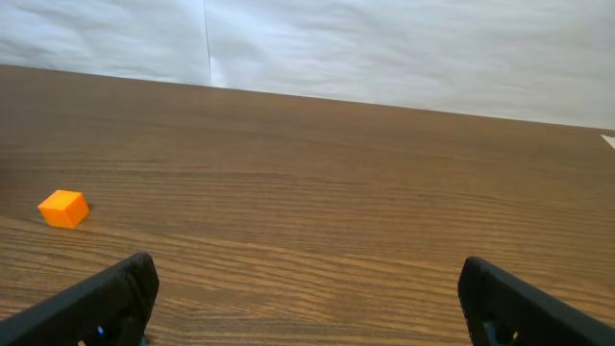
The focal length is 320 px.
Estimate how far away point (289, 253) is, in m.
0.309
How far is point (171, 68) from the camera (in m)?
0.617
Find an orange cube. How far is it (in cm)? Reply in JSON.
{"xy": [64, 210], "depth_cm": 30.1}
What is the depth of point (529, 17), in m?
0.513
